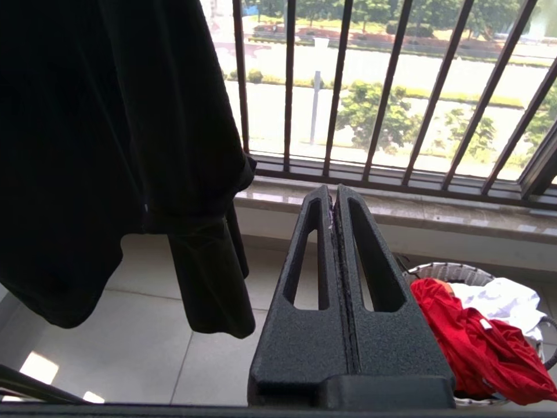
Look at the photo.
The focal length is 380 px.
- Depth estimate for the point at (x=395, y=241), please. A rough figure will do.
- 129 cm.
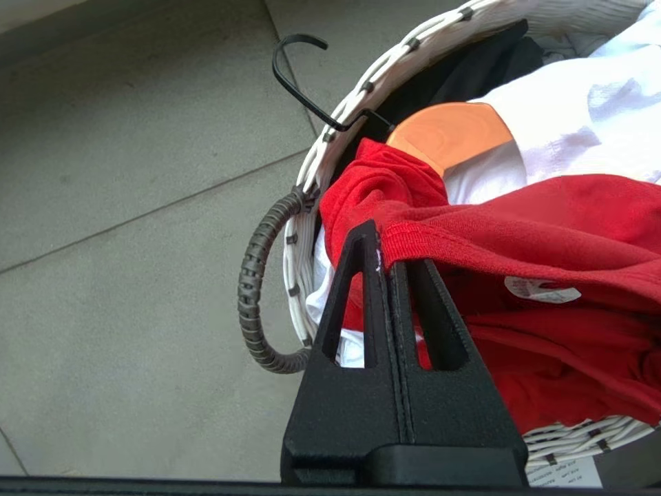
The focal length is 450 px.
- Depth estimate for the point at (x=81, y=332), please. A rough figure will do.
- 67 cm.
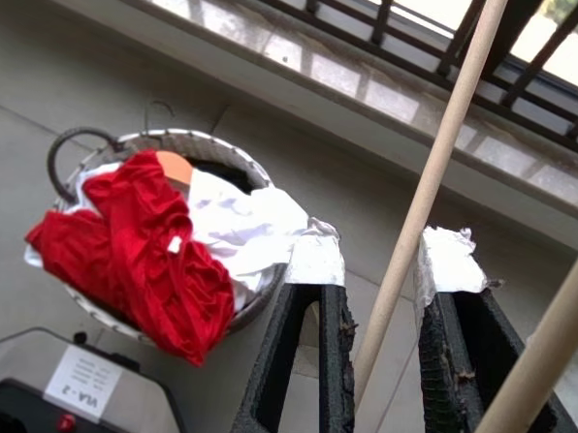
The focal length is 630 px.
- Depth estimate for the point at (x=193, y=185), please. A rough figure will do.
- 106 cm.
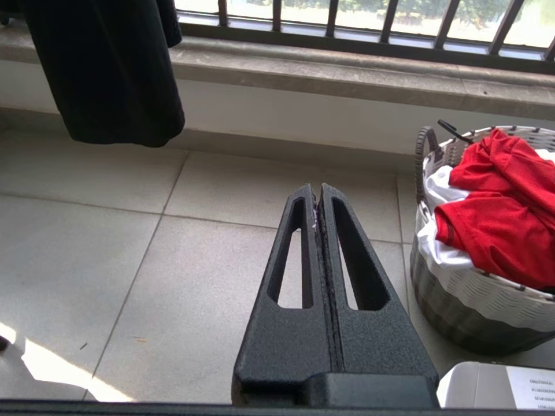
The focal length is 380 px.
- Depth estimate for the point at (x=206, y=323), please. A rough figure will do.
- 78 cm.
